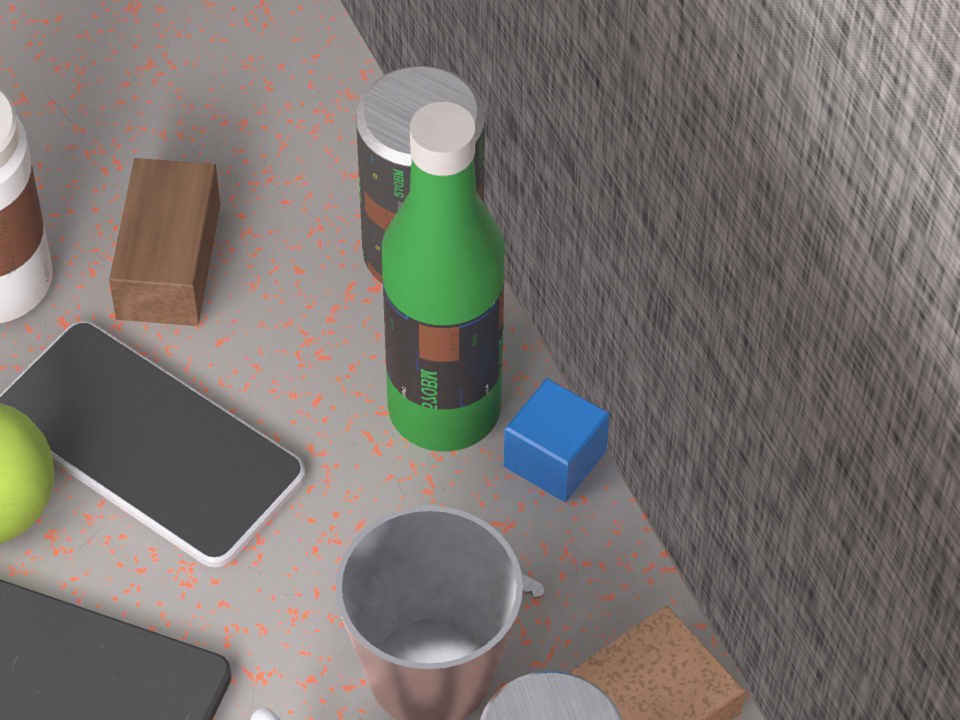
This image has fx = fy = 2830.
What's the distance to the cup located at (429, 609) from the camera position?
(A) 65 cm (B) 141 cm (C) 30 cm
(B) 141 cm
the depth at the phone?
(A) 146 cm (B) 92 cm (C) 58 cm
(A) 146 cm
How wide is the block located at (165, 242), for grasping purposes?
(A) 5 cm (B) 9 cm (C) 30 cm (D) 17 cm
(A) 5 cm
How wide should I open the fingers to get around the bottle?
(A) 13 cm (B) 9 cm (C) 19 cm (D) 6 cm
(D) 6 cm
